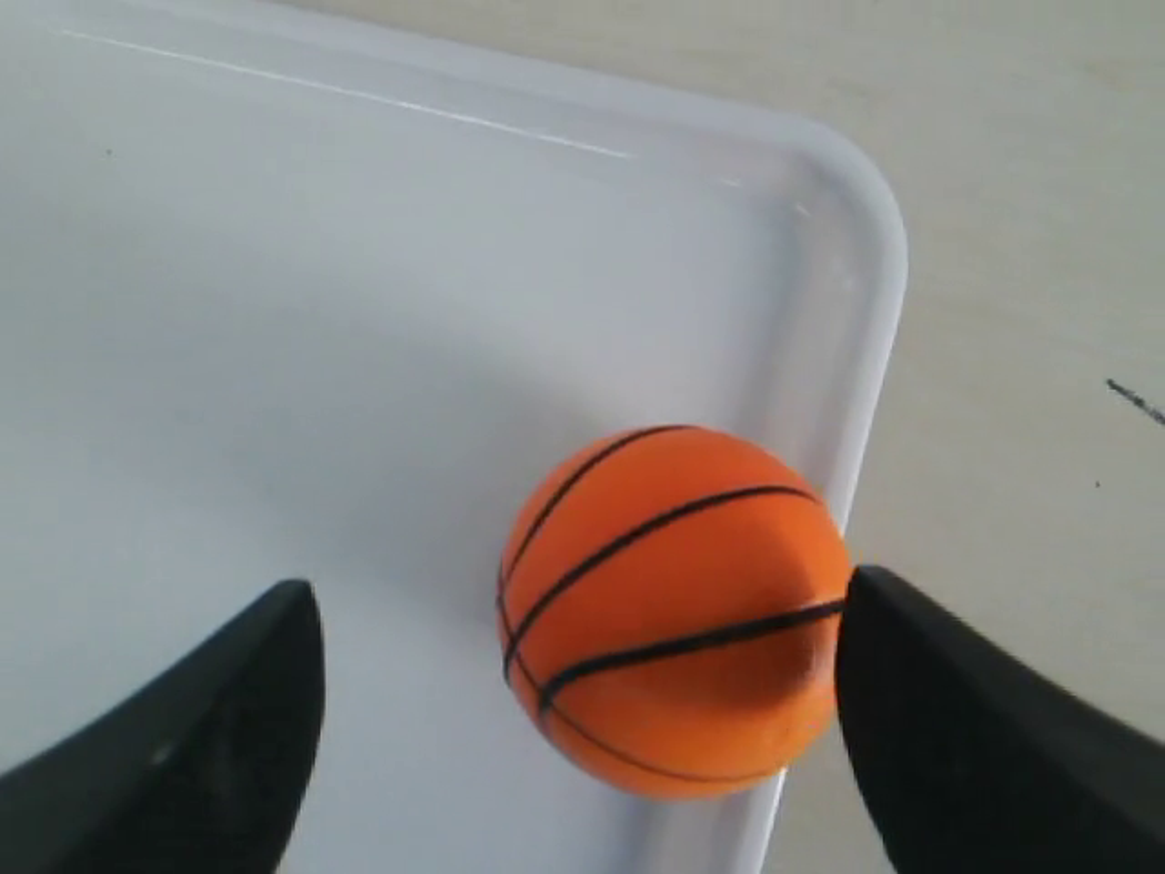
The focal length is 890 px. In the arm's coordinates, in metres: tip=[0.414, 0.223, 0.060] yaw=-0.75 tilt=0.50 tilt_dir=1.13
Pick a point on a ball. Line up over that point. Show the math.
Ball: at (676, 610)
Spot straight below the gripper: (581, 634)
Offset right in the picture ~ 0.013 m
Offset up in the picture ~ 0.004 m
Picture right, in the arm's axes = (cos(yaw), sin(yaw)) = (cos(-0.75), sin(-0.75)) = (0.732, -0.682)
Picture up, in the arm's axes = (-sin(yaw), cos(yaw)) = (0.682, 0.732)
Move = offset right * picture right + offset up * picture up = 0.013 * (0.732, -0.682) + 0.004 * (0.682, 0.732) = (0.012, -0.006) m
New position = tip + move = (0.414, 0.223) + (0.012, -0.006) = (0.426, 0.217) m
Length of the move = sqrt(0.012**2 + (-0.006)**2) = 0.013 m
Lined up before moving (within 0.02 m)? 0.013 < 0.02, so yes
